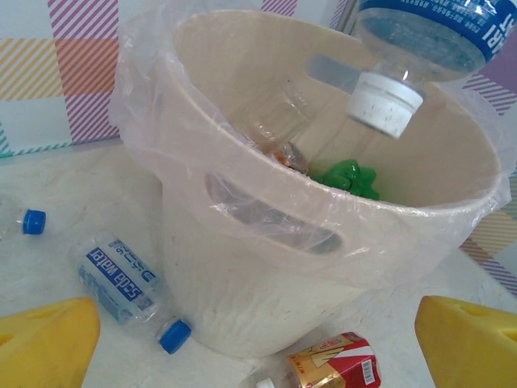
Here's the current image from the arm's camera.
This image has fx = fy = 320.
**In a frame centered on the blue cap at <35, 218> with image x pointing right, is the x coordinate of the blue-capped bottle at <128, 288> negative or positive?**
positive

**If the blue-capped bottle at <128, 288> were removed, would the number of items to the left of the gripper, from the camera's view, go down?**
yes

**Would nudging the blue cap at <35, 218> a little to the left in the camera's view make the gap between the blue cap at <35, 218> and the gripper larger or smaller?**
larger

